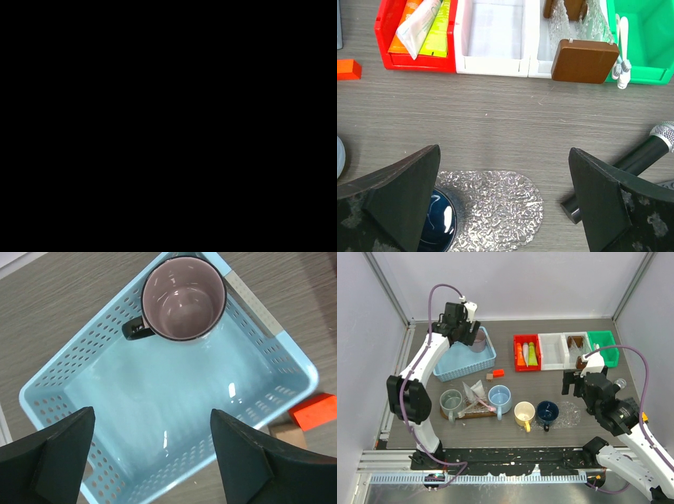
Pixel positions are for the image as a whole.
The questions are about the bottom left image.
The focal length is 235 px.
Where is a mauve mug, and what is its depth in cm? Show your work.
Pixel: (184, 297)
Endpoints: (141, 297), (225, 299)
Size in the image = sqrt((225 - 141)**2 + (299 - 297)**2) = 84 px
Actual size ~ 8.8 cm
Depth = focal length * actual size / size in the image = 235 * 8.8 / 84 = 24.6 cm
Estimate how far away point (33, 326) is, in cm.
38.9
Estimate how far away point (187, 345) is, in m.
0.329
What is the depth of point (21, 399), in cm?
30.8
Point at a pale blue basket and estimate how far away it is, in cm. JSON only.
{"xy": [88, 344], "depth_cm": 30.9}
